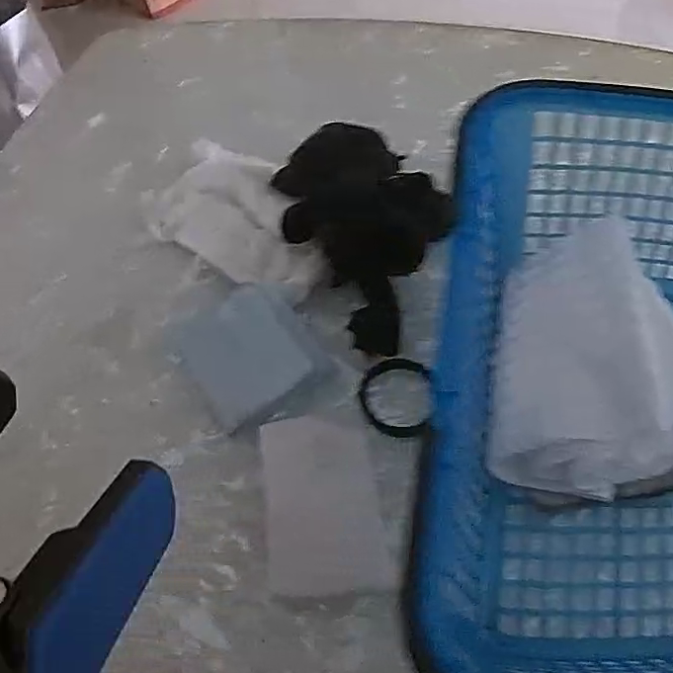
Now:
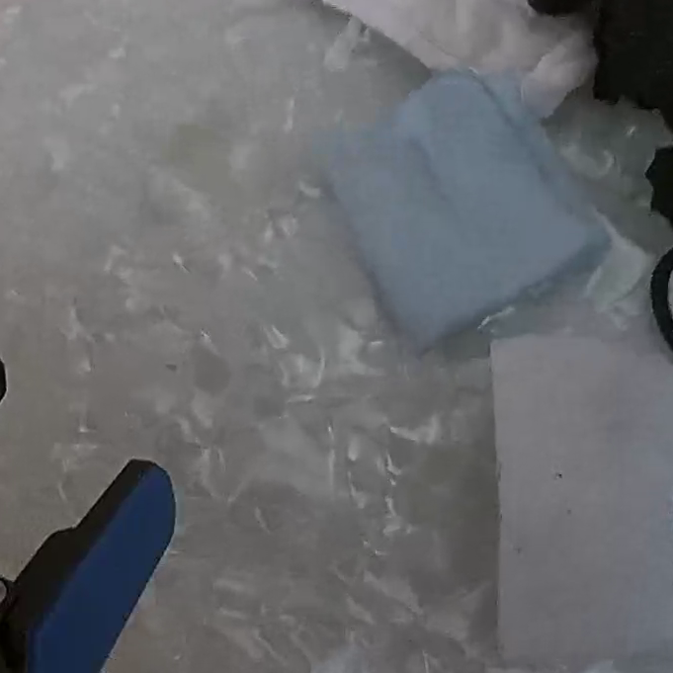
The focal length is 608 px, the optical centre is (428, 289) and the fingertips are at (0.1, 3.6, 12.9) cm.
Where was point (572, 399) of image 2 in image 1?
[301, 451]
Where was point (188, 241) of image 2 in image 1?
[110, 389]
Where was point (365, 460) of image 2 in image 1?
[207, 501]
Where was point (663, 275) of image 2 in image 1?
[366, 382]
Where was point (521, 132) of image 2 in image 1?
[280, 315]
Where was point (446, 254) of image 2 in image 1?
[240, 384]
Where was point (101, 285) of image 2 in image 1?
[61, 418]
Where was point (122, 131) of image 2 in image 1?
[65, 326]
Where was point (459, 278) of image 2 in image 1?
[245, 395]
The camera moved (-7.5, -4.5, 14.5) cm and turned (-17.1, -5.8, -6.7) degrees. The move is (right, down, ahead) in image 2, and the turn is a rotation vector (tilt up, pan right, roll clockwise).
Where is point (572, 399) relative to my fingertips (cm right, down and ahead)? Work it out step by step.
Match in image 1: (301, 451)
Lens distortion: small
Without the rotation = (301, 451) rotated by (17.1, 5.8, 6.7) degrees = (360, 253)
Disparity in x = 360 − 572 = -212 px
Pixels from centre = 360 − 428 = -68 px
Depth = (focal length × move right − pixels from centre × move ahead) ÷ disparity = (608 × (-7.5) − (-68) × 14.5) ÷ (-212) = (-4560 − (-986)) ÷ (-212) = -3574 ÷ (-212) = 16.9 cm
Right of the camera = (x − centre x) × depth ÷ focal length = (572 − 428) × 16.9 ÷ 608 = 4.0 cm
Down from the camera = (y − centre y) × depth ÷ focal length = (399 − 289) × 16.9 ÷ 608 = 3.1 cm
Offset = (right, down, depth) − fingertips = (4.0, 3.1, 16.9) − (0.1, 3.6, 12.9) = (3.9, -0.5, 4.0) cm
Is that point where the fingertips would close? no
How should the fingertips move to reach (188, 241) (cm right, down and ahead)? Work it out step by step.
Match in image 1: (110, 389)
Lens distortion: too large to triangulate
Estimated depth ≈ 20.6 cm
Right of the camera ≈ -8.6 cm
Down from the camera ≈ -1.7 cm
Offset = (right, down, depth) − fingertips = (-8.6, -1.7, 20.6) − (0.1, 3.6, 12.9) = (-8.7, -5.3, 7.7) cm
Is that point where the fingertips would close? no
